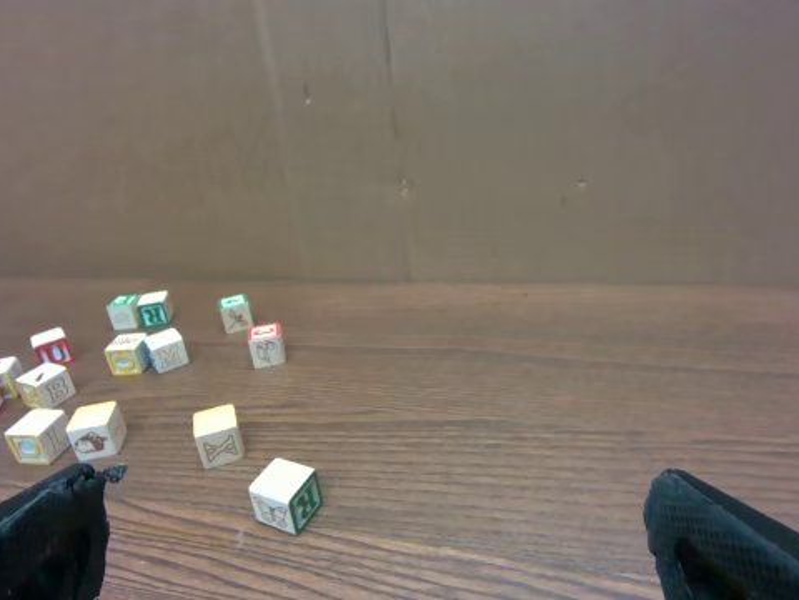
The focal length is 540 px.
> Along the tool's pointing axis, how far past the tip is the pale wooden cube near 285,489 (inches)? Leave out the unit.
6.7
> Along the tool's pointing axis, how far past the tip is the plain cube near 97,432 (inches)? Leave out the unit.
9.8
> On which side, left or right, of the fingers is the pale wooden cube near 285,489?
left
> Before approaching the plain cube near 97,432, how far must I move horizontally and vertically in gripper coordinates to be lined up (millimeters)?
left by 220 / down by 187
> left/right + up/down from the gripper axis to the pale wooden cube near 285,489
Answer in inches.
left by 2.5 / down by 6.5
